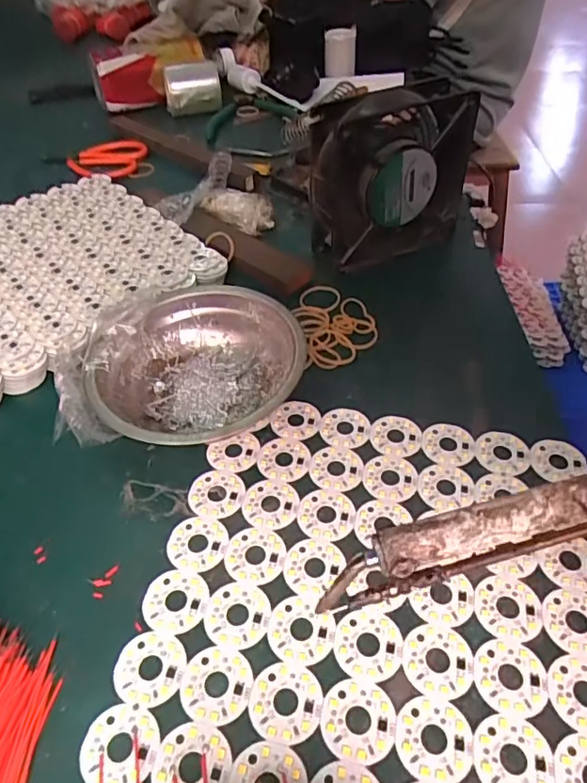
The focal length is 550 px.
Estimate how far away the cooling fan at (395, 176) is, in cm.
43.0
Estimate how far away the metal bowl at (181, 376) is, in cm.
34.0
